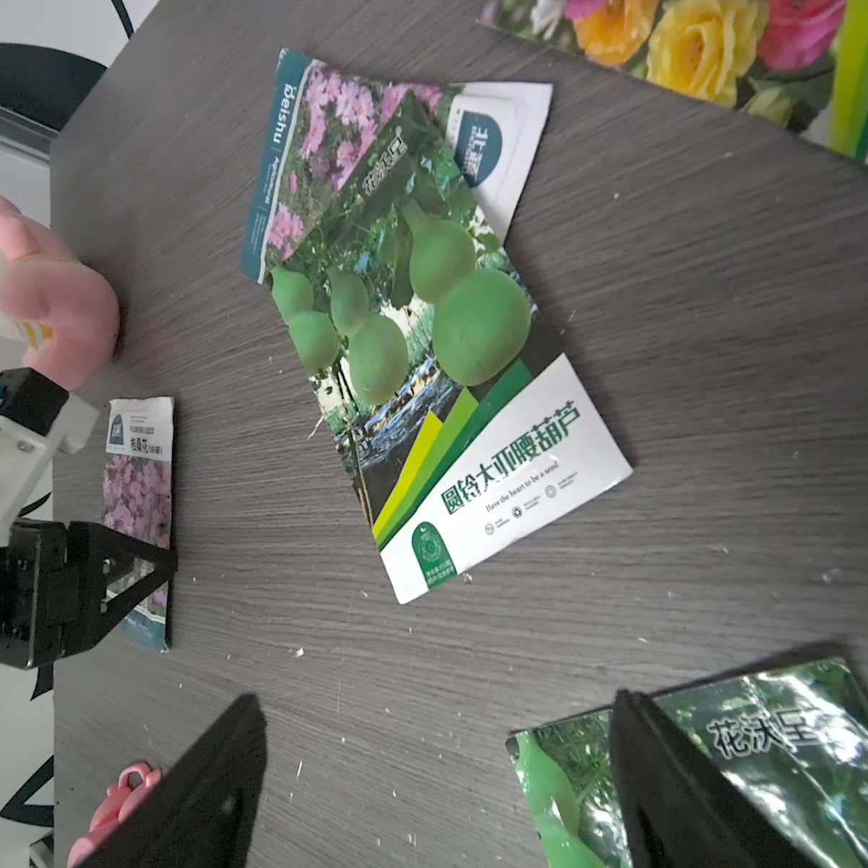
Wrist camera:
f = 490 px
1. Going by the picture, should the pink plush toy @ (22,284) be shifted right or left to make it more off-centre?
left
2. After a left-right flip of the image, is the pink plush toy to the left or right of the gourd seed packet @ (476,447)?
right
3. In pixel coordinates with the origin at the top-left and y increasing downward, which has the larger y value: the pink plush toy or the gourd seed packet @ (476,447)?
the gourd seed packet
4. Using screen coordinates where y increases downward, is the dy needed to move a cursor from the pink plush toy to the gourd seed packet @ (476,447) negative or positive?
positive
